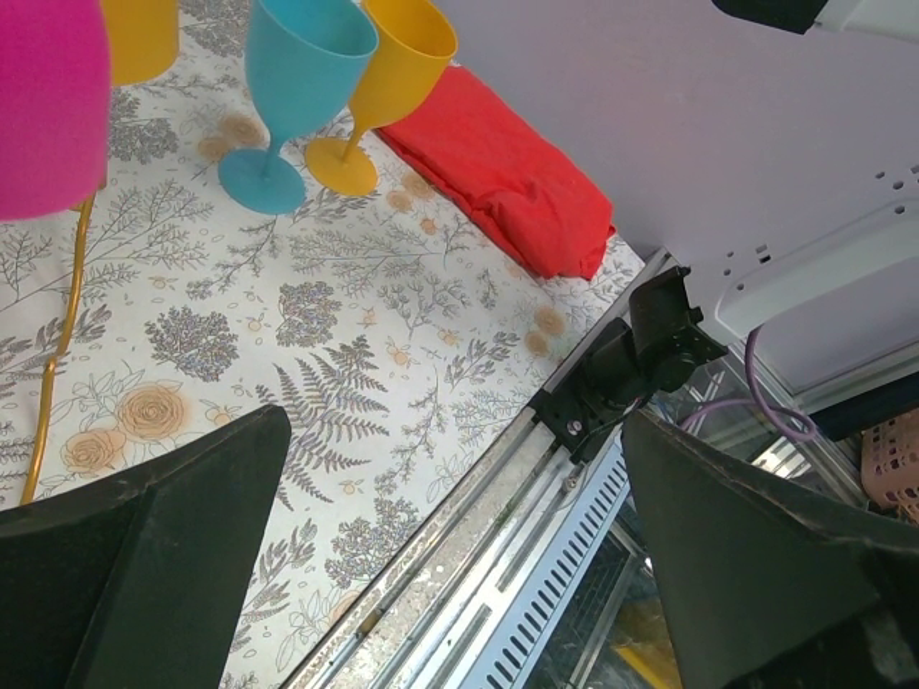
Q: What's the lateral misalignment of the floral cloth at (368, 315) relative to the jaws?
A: It comes to 0.078 metres left.
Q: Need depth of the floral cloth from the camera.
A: Its depth is about 0.486 metres.
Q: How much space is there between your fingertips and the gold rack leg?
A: Around 0.295 metres, I'd say.
